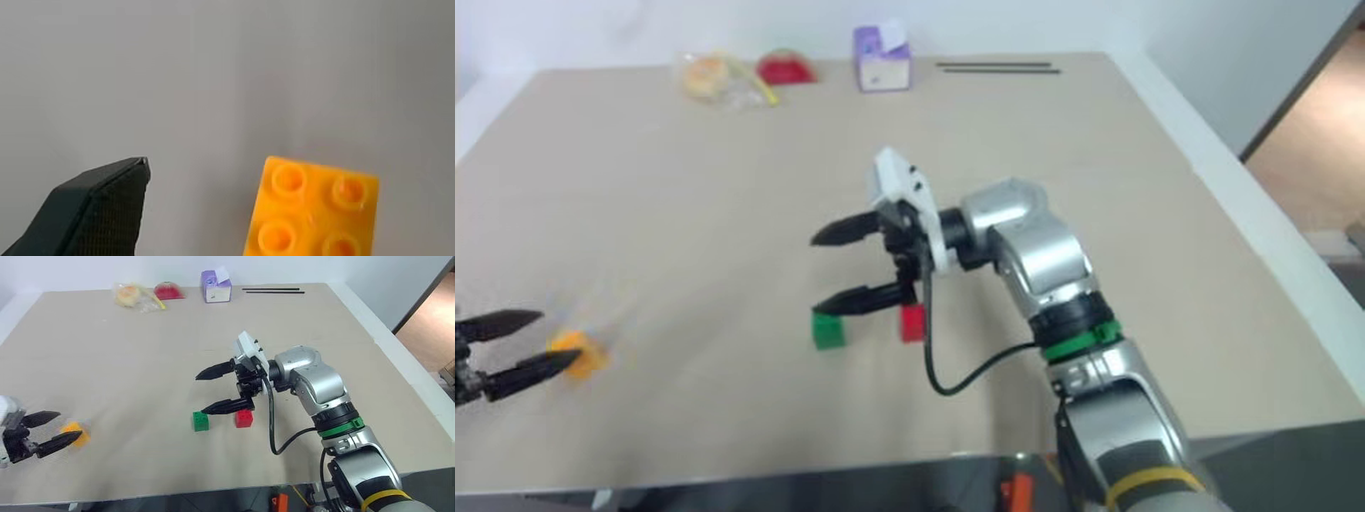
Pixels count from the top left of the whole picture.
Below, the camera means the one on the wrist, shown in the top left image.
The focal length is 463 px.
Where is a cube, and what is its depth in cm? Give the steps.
Pixel: (309, 234)
Edge pixels: (250, 222), (373, 246)
Size in the image = sqrt((373 - 250)**2 + (246 - 222)**2) = 125 px
True size ~ 3.3 cm
Depth = focal length * true size / size in the image = 463 * 3.3 / 125 = 12.2 cm
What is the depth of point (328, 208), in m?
0.13
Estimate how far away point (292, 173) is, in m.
0.13
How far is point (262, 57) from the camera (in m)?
0.20
